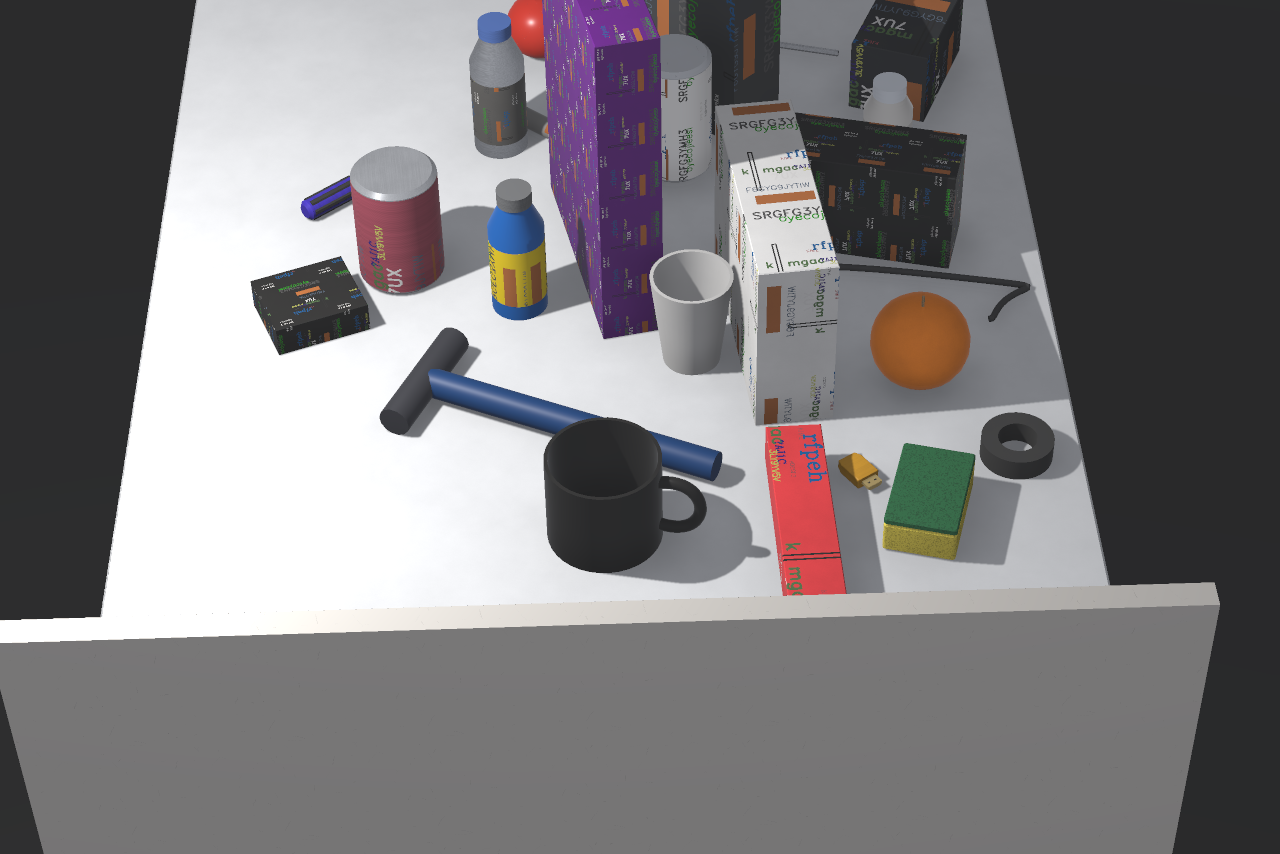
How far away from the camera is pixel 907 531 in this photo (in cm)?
211.0

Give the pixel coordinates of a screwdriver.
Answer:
[327, 199]

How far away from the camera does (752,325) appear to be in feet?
7.184

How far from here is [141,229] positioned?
3.924m

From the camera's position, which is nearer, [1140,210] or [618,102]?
[618,102]

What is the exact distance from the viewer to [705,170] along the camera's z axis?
2.474 meters

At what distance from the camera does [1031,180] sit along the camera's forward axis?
13.048 ft

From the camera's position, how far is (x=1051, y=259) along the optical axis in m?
3.846

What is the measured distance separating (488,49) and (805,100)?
0.319m

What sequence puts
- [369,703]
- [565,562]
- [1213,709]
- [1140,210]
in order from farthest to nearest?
[1140,210]
[1213,709]
[565,562]
[369,703]

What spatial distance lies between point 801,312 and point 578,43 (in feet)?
0.918

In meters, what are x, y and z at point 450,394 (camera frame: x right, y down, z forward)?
(-0.156, -0.027, 2.242)

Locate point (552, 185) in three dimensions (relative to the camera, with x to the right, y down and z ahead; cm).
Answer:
(-7.9, -21.7, 245.6)

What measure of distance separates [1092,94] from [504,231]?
2.045 metres

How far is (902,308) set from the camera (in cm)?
222.7

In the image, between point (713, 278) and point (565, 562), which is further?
point (713, 278)

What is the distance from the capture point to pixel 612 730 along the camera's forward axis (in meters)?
1.837

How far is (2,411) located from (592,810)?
1.957m

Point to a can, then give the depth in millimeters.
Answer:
[397,219], 2301 millimeters
